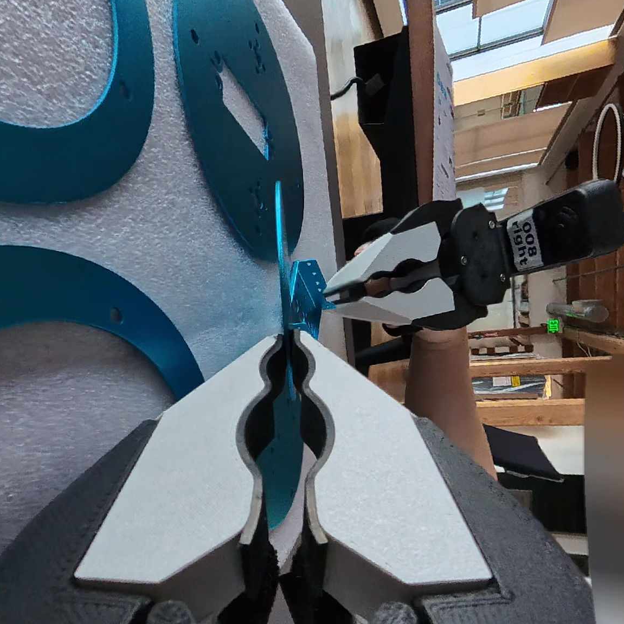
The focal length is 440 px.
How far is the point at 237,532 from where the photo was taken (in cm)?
6.6

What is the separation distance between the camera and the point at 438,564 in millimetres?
62

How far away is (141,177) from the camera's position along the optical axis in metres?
0.13

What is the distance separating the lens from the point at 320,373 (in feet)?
0.36

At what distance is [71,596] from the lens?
55 millimetres

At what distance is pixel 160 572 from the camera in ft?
0.19

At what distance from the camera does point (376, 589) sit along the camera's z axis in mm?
60

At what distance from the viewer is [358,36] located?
14.644ft
